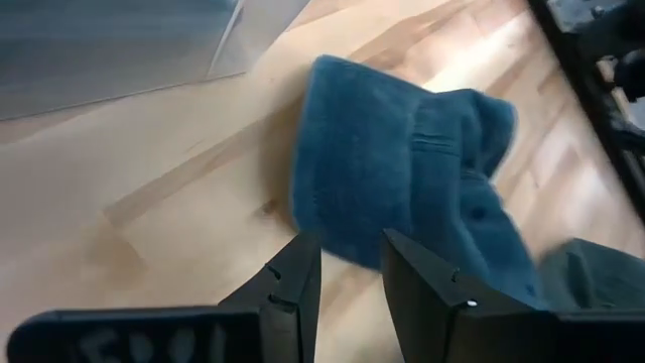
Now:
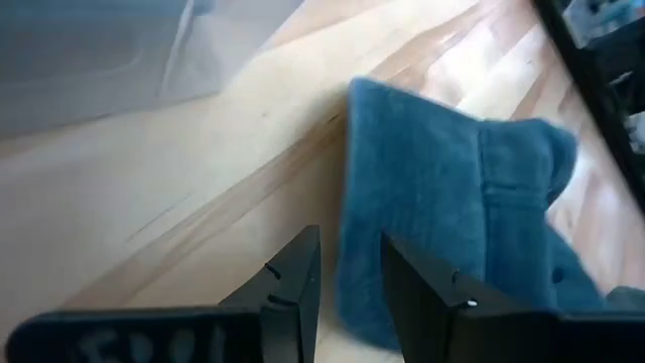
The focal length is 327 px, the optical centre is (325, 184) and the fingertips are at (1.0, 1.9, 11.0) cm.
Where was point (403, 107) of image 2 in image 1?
[355, 76]
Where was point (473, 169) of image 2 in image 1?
[406, 123]
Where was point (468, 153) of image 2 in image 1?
[404, 111]
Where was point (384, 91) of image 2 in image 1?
[343, 64]
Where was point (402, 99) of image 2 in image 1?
[356, 70]
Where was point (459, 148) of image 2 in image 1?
[396, 107]
